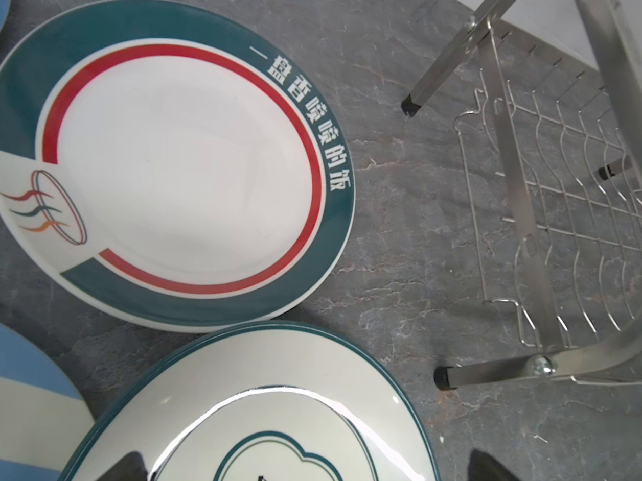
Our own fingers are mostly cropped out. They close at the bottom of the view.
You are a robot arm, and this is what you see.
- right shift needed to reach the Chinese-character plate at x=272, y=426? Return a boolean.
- false
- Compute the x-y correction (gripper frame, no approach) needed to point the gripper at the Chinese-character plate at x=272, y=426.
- left 0.7 in, down 2.7 in
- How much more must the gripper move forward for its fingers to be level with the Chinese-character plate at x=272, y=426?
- 2.8 in
